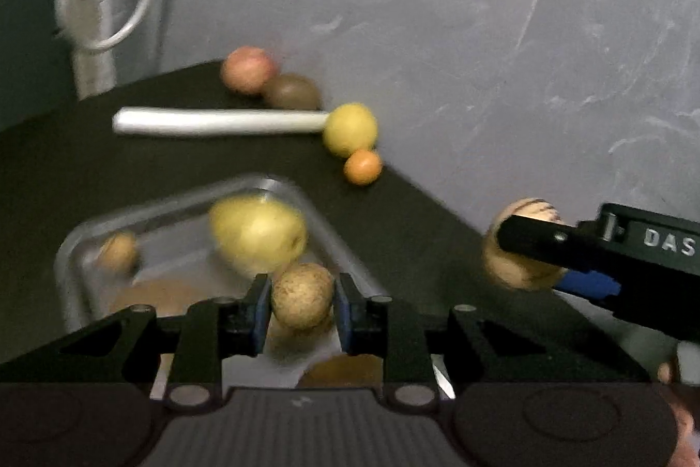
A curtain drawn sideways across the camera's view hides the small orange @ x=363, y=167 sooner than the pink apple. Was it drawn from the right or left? right
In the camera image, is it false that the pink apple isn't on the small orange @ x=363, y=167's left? yes
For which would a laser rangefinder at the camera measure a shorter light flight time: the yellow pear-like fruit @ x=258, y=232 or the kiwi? the yellow pear-like fruit
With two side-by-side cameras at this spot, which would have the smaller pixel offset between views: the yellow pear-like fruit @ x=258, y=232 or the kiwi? the kiwi
